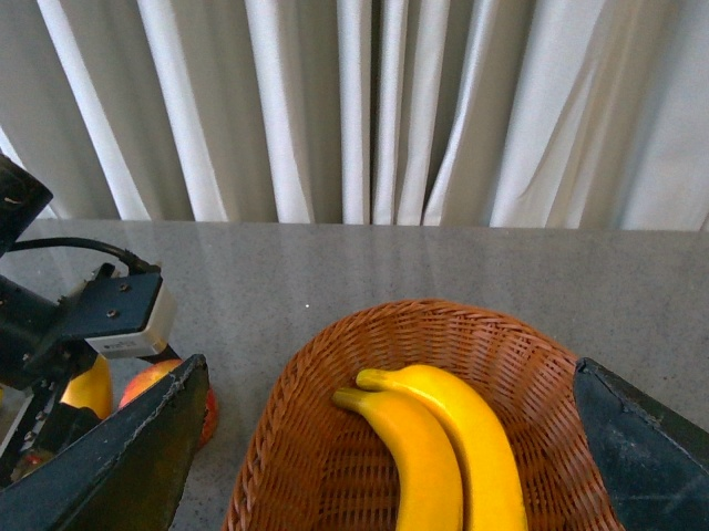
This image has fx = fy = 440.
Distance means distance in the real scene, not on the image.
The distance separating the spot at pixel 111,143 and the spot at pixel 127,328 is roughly 50 cm.
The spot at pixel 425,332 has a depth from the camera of 39 cm.
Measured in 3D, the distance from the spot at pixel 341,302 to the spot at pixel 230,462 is 22 cm.
